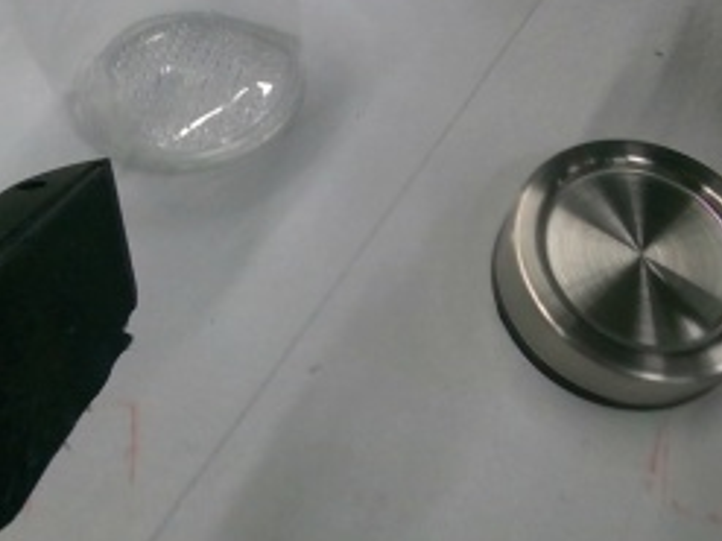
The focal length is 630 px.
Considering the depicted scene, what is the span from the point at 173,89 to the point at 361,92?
60mm

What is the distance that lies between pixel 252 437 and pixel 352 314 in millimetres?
39

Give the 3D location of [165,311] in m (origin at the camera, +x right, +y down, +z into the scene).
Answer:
(-0.051, 0.011, 0.170)

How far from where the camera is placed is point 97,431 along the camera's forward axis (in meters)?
0.156

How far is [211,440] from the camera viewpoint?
0.155 metres

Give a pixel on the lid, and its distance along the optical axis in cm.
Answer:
(629,270), 15.6 cm

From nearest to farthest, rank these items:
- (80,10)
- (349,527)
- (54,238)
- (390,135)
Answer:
(54,238), (349,527), (390,135), (80,10)

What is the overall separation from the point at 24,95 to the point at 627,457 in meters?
0.205

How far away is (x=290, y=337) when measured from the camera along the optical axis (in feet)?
0.546

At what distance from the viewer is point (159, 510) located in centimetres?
14.8

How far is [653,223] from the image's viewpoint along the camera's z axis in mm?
162

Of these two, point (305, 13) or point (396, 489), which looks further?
point (305, 13)

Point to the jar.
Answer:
(156, 24)

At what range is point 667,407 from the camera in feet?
0.519

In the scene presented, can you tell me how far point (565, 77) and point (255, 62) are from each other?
0.344 feet

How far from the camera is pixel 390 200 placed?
18.6cm

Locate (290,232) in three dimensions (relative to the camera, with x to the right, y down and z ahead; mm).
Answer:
(-20, -11, 181)

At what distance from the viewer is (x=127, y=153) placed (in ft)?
0.630

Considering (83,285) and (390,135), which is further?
(390,135)
